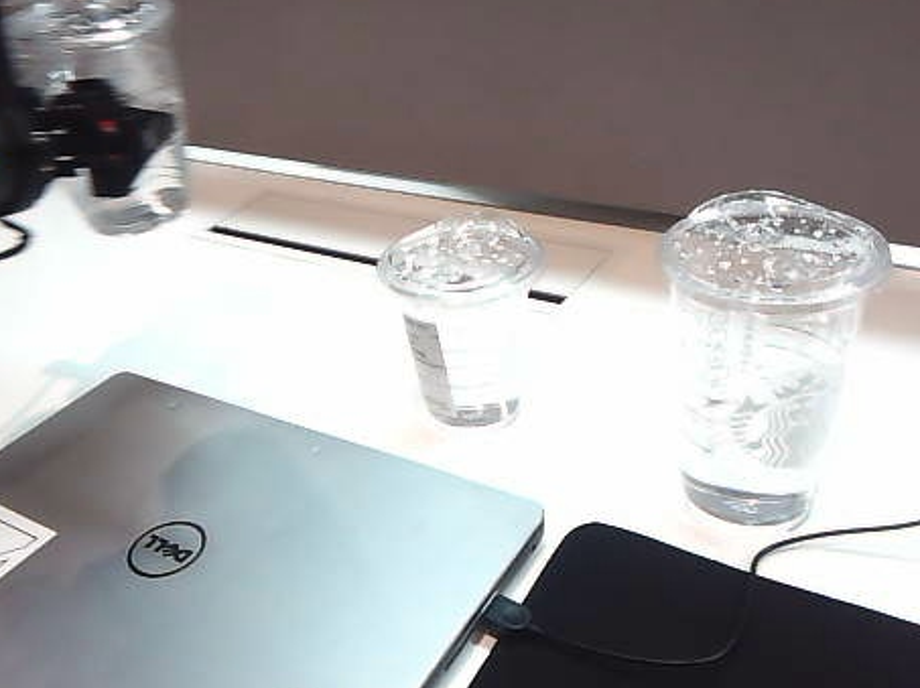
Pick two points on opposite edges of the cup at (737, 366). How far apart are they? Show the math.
True size ~ 15.9 cm
Edge pixels: (693, 502), (794, 197)
Apparent size = sqrt((794 - 693)**2 + (502 - 197)**2) = 321 px
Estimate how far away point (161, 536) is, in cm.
48.3
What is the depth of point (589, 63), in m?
0.704
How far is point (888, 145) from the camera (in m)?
0.624
